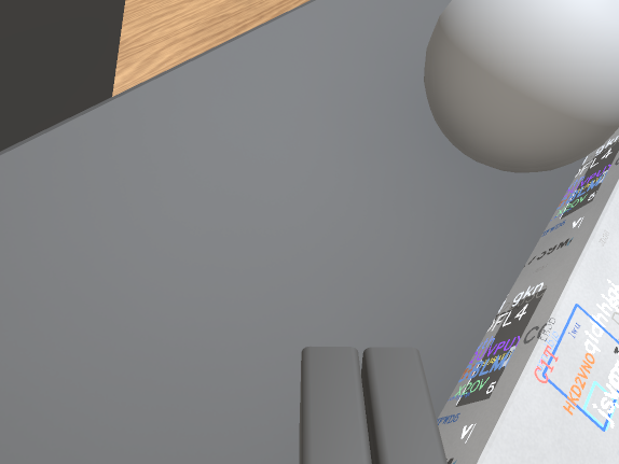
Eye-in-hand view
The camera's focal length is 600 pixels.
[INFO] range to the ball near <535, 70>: 16.1 centimeters
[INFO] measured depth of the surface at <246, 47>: 19.6 centimeters
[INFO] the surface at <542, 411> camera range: 14.2 centimeters
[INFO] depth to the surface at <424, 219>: 19.4 centimeters
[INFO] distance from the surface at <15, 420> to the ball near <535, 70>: 15.4 centimeters
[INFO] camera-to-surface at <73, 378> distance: 13.8 centimeters
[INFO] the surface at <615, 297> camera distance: 16.6 centimeters
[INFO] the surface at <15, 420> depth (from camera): 13.0 centimeters
